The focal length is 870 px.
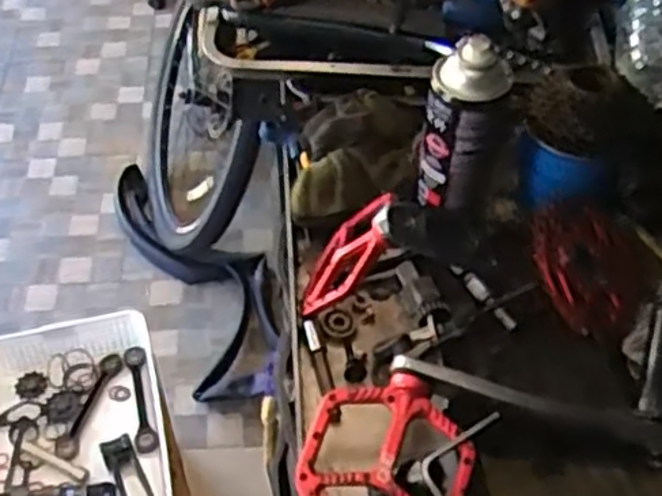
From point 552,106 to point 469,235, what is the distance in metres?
0.14

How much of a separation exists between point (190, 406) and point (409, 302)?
0.99 meters

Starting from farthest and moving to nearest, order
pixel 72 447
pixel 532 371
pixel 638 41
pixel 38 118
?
pixel 38 118 → pixel 72 447 → pixel 638 41 → pixel 532 371

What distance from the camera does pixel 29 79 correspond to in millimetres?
2295

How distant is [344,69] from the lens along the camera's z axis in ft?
2.74

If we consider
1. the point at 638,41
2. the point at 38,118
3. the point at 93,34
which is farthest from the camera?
the point at 93,34

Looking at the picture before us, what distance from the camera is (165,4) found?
240.1 centimetres

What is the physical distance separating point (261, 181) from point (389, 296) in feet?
3.95

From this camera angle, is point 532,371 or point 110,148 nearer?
point 532,371

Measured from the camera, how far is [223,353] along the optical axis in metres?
1.74

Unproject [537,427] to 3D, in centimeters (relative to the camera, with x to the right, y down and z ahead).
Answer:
(14.6, 12.7, 64.2)

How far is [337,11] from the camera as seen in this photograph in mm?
863

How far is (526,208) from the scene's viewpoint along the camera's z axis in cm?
76.3

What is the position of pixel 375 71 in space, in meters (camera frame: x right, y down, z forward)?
(0.043, -0.171, 0.835)

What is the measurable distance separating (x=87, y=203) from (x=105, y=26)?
2.324ft

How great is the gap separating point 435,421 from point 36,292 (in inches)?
54.72

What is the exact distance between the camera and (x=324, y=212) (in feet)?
2.53

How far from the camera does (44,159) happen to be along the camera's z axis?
2097mm

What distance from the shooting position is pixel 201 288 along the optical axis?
6.075ft

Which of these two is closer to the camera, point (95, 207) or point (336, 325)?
point (336, 325)

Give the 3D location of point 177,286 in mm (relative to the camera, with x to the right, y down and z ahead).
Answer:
(-332, 83, 1860)

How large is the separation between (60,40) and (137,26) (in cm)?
23.4
